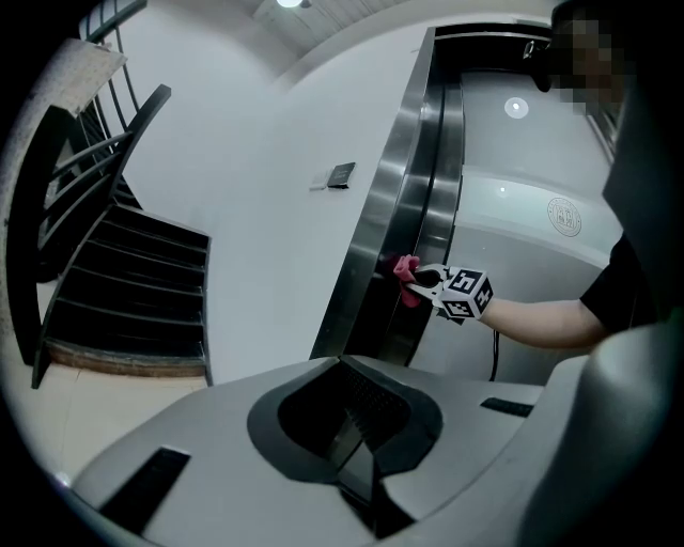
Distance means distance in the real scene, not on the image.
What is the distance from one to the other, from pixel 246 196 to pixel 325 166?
2.492 ft

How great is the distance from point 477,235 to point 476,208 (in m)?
0.090

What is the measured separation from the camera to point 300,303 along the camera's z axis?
0.462 meters

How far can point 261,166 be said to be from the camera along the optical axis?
38.56 inches

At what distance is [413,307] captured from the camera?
419 mm

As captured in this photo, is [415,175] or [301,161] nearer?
[415,175]

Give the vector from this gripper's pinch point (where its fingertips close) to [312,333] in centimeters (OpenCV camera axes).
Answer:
(-8.8, 11.6, 30.3)

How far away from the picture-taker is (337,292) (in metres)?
0.335

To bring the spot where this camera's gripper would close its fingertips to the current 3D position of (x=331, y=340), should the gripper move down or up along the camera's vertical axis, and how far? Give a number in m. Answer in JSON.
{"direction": "down", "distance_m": 0.089}

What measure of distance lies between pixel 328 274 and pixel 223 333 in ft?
2.742

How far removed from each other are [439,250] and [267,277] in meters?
0.606

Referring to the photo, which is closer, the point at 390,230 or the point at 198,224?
the point at 390,230

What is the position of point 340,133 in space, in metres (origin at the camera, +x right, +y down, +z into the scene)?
(-0.009, -0.570, 0.553)

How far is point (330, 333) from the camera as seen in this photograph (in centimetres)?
31.9

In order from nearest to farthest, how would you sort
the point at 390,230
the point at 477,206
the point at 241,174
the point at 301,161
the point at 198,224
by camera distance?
the point at 390,230 → the point at 477,206 → the point at 301,161 → the point at 241,174 → the point at 198,224

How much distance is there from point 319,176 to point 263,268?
0.424m

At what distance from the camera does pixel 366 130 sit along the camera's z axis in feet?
1.550

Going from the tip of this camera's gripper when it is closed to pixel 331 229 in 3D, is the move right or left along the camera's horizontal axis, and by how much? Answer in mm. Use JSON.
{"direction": "left", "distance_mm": 39}

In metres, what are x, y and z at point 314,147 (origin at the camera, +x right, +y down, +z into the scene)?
(-0.127, -0.562, 0.634)

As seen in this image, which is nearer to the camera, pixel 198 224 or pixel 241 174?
pixel 241 174

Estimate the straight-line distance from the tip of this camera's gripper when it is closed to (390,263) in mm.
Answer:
276

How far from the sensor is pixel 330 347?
0.312m

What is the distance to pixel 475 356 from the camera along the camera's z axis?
327mm

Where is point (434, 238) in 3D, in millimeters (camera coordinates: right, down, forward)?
(277, -96, 449)

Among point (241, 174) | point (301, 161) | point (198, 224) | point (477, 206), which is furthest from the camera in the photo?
point (198, 224)

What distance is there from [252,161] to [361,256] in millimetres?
1446

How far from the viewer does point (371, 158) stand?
1.406 feet
